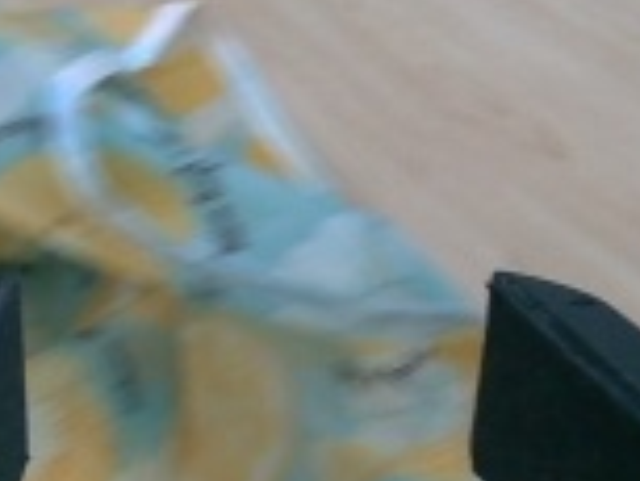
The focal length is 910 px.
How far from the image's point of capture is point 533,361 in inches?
3.68

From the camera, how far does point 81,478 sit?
0.709ft

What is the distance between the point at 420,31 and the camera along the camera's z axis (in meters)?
0.364

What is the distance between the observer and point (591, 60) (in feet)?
1.204

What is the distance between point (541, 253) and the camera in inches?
11.95

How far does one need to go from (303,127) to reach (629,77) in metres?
0.129

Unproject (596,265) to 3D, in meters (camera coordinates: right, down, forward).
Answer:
(0.085, 0.008, 0.304)

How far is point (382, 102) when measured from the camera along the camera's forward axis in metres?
0.336

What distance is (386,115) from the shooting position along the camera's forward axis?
1.089 ft

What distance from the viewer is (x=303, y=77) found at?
338 mm

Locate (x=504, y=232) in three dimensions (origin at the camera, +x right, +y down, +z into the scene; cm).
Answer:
(5.8, -0.2, 30.6)

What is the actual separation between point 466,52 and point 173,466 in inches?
8.18

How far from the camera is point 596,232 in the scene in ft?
1.025

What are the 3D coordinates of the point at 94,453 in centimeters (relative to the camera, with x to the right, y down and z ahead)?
(-5.6, 5.3, 21.9)
